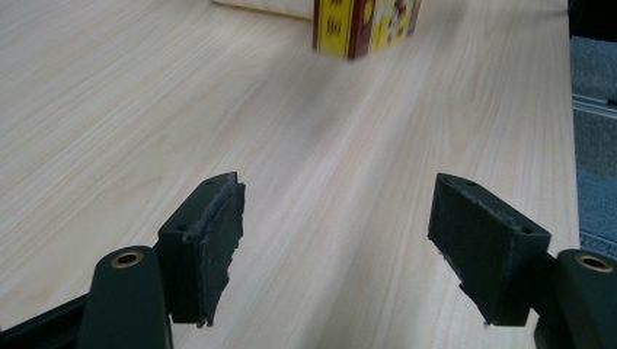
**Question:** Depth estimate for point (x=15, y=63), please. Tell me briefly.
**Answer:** 28.7 centimeters or so.

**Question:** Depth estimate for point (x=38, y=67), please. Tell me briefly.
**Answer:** 28.2 centimeters or so.

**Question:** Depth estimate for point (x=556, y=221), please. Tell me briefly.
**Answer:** 17.4 centimeters or so.

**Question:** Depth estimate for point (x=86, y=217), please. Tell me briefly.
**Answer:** 18.6 centimeters or so.

